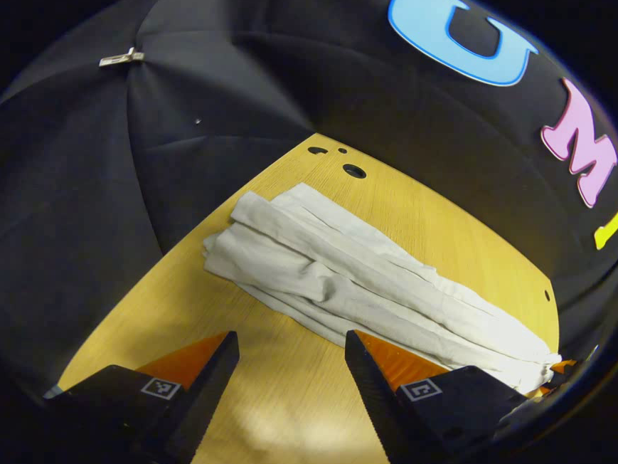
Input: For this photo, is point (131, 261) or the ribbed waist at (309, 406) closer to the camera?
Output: No ribbed waist in this image.
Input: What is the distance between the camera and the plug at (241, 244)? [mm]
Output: No plug visible.
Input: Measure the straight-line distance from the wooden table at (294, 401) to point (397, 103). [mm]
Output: Approx. 576 mm.
